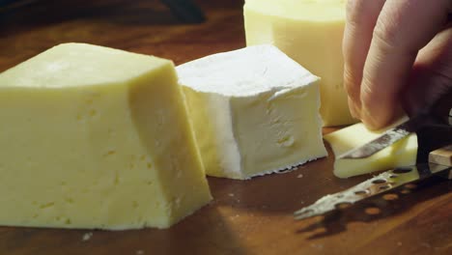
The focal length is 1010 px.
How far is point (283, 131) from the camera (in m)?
0.45
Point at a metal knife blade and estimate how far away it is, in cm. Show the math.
Pixel: (386, 138)
Opposite edges: (337, 158), (426, 118)
Size in pixels = √((426 - 337)² + (158 - 118)²) = 98 px
Actual size ≈ 4.2 cm
Depth = focal length × actual size / size in pixels = 1010 × 4.2 / 98 = 43.3 cm
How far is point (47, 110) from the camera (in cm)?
40.7
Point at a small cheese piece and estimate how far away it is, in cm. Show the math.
Pixel: (253, 111)
Opposite edges: (178, 70), (324, 152)
Size in pixels = √((324 - 178)² + (152 - 70)²) = 167 px
Actual size ≈ 7.4 cm
Depth = focal length × actual size / size in pixels = 1010 × 7.4 / 167 = 44.8 cm
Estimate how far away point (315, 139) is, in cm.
45.5
